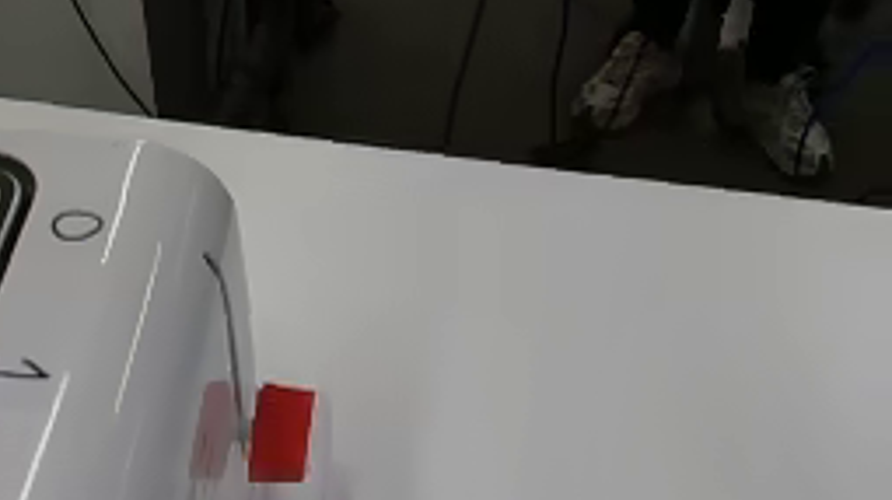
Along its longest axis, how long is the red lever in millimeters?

Approx. 27 millimetres.

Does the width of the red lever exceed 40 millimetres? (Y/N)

N.

